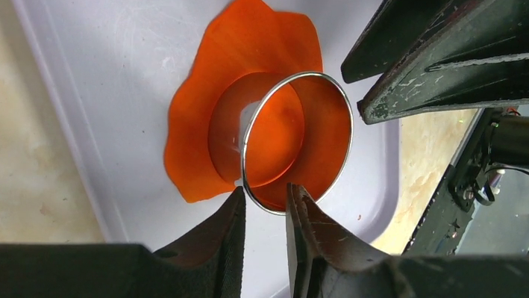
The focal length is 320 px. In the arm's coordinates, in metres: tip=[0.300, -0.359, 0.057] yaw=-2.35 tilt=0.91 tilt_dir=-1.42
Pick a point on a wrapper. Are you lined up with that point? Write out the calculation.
Wrapper: at (277, 131)
Spot straight below the gripper: (228, 175)
Error right in the image ≈ 0.031 m
Error up in the image ≈ 0.022 m
Image right, in the arm's axes = (cos(yaw), sin(yaw)) = (cos(-2.35), sin(-2.35)) = (-0.703, -0.711)
Image up, in the arm's axes = (-sin(yaw), cos(yaw)) = (0.711, -0.703)
Move = error right × image right + error up × image up = 0.031 × (-0.703, -0.711) + 0.022 × (0.711, -0.703) = (-0.006, -0.038) m
Target = tip + move = (0.300, -0.359) + (-0.006, -0.038) = (0.294, -0.397) m
Length of the move = √((-0.006)² + (-0.038)²) = 0.038 m
Lined up (within 0.02 m)? 0.038 ≥ 0.02, so no
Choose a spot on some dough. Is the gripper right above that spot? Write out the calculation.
Dough: at (191, 144)
Spot straight below the gripper: (228, 175)
Error right in the image ≈ -0.023 m
Error up in the image ≈ 0.020 m
Image right, in the arm's axes = (cos(yaw), sin(yaw)) = (cos(-2.35), sin(-2.35)) = (-0.703, -0.711)
Image up, in the arm's axes = (-sin(yaw), cos(yaw)) = (0.711, -0.703)
Move = error right × image right + error up × image up = -0.023 × (-0.703, -0.711) + 0.020 × (0.711, -0.703) = (0.030, 0.002) m
Target = tip + move = (0.300, -0.359) + (0.030, 0.002) = (0.330, -0.357) m
Length of the move = √(0.030² + 0.002²) = 0.030 m
Lined up (within 0.02 m)? 0.030 ≥ 0.02, so no
